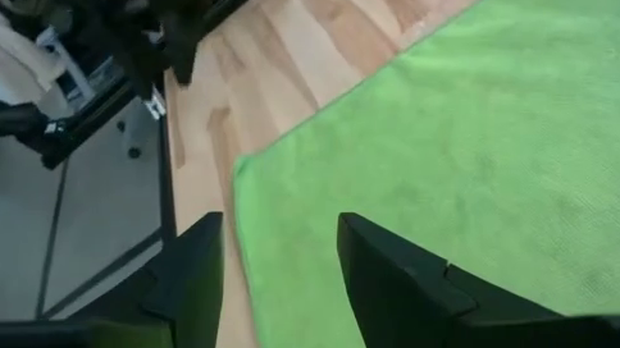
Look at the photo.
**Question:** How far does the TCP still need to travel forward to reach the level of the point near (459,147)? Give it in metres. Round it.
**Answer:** About 0.17 m, forward only.

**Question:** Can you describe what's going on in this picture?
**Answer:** A green cloth lies spread over a light wooden tabletop, seen at a tilt from above. Two dark gripper fingers reach in from the bottom edge. Past the table's edge on the left there is a grey floor and some dark equipment that is out of focus.

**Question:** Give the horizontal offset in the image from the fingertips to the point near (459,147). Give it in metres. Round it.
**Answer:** Something like 0.13 m to the right.

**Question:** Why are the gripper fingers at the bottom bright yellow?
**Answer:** They aren't yellow; the gripper fingers are black.

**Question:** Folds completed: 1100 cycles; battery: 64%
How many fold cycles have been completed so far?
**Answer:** 1100 fold cycles have been completed so far.

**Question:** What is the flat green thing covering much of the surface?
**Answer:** A green cloth.

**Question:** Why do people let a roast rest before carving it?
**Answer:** Resting lets the juices settle back through the meat, so less runs out when it's cut.

